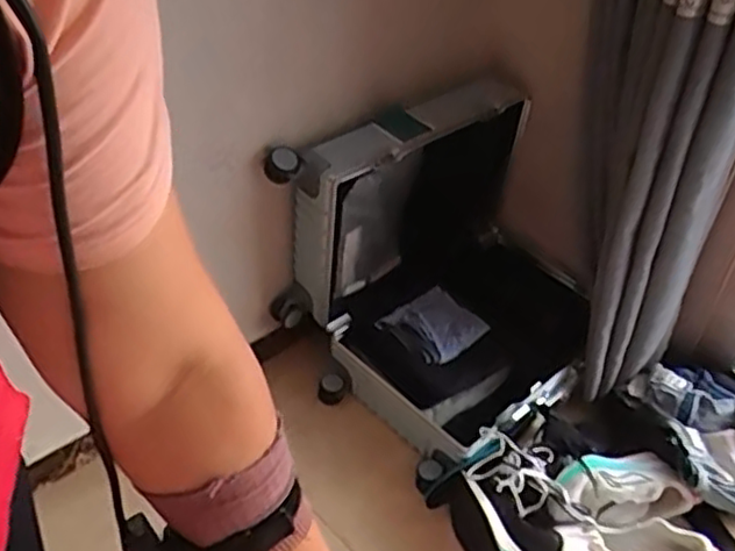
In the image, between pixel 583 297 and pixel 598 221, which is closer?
pixel 598 221

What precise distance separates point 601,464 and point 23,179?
1.20 metres

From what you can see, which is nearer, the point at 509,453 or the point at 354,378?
the point at 509,453

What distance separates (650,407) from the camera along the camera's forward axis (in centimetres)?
139.7

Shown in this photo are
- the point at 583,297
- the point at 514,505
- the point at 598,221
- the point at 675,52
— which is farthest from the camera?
the point at 583,297

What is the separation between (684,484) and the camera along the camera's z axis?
1.26 meters

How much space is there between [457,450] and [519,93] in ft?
2.38

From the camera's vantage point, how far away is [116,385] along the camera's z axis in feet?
1.21

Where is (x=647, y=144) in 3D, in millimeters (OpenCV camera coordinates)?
(469, -220, 1224)

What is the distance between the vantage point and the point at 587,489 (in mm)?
1259

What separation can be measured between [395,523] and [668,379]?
58.9 centimetres

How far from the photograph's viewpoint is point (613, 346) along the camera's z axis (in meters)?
1.38

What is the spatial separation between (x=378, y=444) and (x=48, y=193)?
121.5 cm

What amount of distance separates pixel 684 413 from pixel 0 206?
53.16 inches

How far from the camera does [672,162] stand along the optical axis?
121.1cm

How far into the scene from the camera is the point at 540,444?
132.8cm

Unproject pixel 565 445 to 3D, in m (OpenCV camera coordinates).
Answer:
(0.355, 0.305, 1.316)

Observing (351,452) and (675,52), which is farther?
(351,452)

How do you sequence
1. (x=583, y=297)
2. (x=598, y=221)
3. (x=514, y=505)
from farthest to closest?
1. (x=583, y=297)
2. (x=598, y=221)
3. (x=514, y=505)

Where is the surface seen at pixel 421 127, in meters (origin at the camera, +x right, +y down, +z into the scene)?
(0.098, -0.267, 1.340)

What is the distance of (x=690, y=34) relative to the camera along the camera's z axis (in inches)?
41.39

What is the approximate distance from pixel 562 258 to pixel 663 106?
1.527 ft

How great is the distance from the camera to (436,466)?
132.9cm
